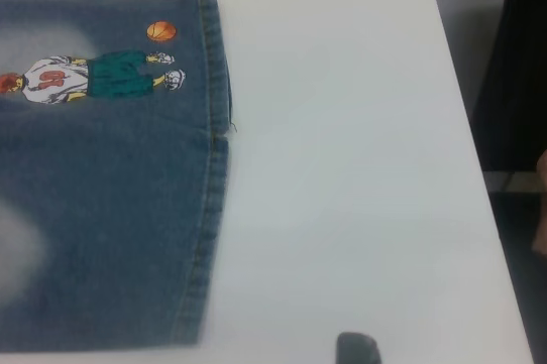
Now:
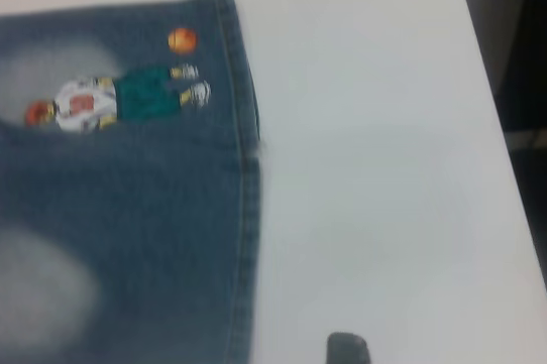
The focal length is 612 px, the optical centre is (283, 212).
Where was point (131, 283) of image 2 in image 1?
[83, 247]
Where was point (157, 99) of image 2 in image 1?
[130, 80]
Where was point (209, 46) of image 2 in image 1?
[187, 38]
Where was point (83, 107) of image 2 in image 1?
[53, 82]
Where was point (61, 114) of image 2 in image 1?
[29, 86]
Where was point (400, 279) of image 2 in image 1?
[363, 261]
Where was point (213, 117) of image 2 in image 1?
[185, 99]
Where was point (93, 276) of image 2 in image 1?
[43, 238]
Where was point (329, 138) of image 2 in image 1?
[300, 127]
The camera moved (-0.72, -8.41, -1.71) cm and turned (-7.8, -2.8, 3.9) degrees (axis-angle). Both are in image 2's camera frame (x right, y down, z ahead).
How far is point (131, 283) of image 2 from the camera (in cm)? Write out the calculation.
Match in image 1: (83, 247)
Lens distortion: small
Corrected for the turn = (83, 247) rotated by (7.8, 2.8, -3.9) degrees = (116, 176)
Shift in y = 176 − 283 = -107 px
Pixels from centre = 176 − 212 = -36 px
Depth = (focal length × move down − pixels from centre × move ahead) / shift = (612 × (-8.41) − (-36) × (-1.71)) / (-107) = (-5146.92 − 61.56) / (-107) = -5208.48 / (-107) = 48.7 cm
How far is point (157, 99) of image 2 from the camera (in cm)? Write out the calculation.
Match in image 1: (130, 80)
Lens distortion: small
Corrected for the turn = (130, 80) rotated by (7.8, 2.8, -3.9) degrees = (145, 2)
Shift in y = 2 − 99 = -97 px
Pixels from centre = 2 − 212 = -210 px
Depth = (focal length × move down − pixels from centre × move ahead) / shift = (612 × (-8.41) − (-210) × (-1.71)) / (-97) = (-5146.92 − 359.1) / (-97) = -5506.02 / (-97) = 56.8 cm
